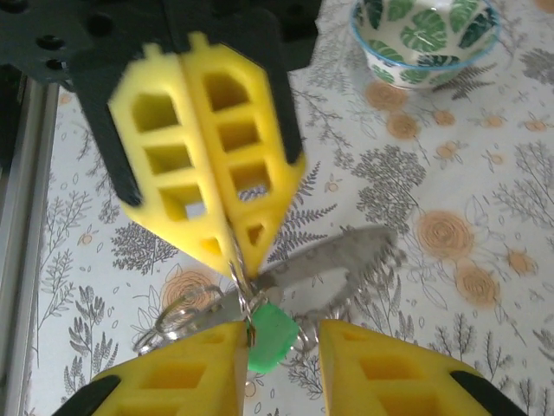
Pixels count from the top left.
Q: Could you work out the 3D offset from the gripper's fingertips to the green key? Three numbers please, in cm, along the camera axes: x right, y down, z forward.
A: (-0.3, 0.7, 1.6)
